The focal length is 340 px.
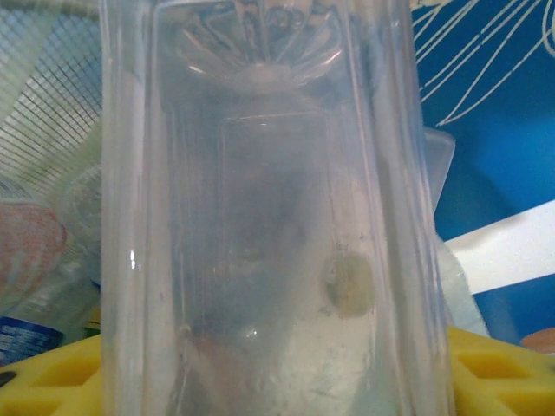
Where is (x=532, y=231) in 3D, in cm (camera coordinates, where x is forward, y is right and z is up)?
(32.5, 24.5, -2.3)

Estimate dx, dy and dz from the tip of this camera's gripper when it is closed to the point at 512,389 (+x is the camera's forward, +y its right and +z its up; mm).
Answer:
(-36, 39, 4)

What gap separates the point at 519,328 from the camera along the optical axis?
0.487m

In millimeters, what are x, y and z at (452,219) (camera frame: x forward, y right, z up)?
(328, 169, -12)

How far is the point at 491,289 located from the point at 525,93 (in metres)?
0.282

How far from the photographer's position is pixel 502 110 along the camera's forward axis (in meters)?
0.233

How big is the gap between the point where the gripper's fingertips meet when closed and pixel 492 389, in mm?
50

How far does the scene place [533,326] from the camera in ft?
1.564

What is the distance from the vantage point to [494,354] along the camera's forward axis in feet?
0.229

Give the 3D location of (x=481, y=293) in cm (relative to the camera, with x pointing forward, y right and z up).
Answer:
(42.7, 25.8, -10.9)

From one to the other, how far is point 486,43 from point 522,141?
89 mm

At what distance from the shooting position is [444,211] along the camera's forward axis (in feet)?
1.053

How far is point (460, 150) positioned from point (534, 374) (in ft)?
0.773

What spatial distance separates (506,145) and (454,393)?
0.824 feet

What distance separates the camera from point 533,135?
0.244m

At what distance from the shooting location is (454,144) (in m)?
0.260

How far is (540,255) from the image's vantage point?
351 millimetres

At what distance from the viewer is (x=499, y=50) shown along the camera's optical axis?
0.667 feet

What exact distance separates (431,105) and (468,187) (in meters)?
0.096

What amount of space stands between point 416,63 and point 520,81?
0.222 feet
